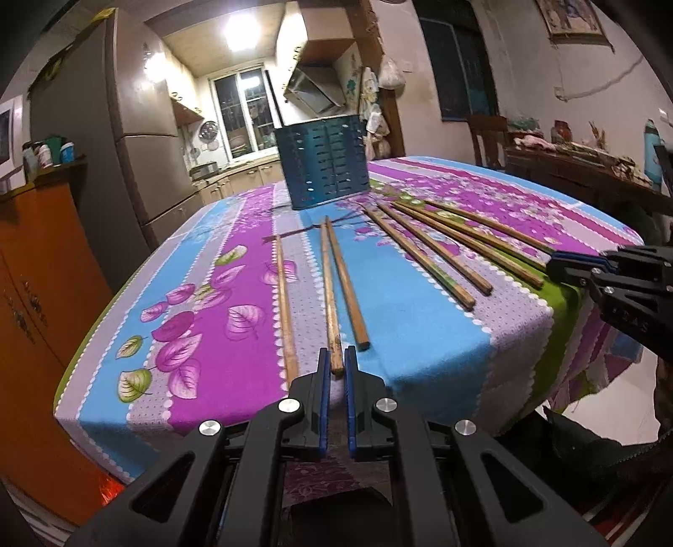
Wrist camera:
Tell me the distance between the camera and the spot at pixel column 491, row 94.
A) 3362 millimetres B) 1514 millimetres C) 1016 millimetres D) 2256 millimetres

B) 1514 millimetres

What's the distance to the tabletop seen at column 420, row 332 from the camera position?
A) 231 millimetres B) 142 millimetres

B) 142 millimetres

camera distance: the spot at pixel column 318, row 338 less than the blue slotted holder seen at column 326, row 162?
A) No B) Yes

B) Yes

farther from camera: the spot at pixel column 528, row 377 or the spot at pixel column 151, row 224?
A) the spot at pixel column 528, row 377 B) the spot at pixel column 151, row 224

B) the spot at pixel column 151, row 224

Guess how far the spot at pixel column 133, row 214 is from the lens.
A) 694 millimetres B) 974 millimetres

A) 694 millimetres

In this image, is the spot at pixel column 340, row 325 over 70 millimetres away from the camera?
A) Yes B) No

A) Yes

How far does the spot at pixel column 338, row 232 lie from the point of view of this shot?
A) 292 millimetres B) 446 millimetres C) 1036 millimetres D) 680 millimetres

A) 292 millimetres

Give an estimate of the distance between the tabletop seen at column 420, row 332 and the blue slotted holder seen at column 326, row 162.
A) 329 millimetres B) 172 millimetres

A) 329 millimetres

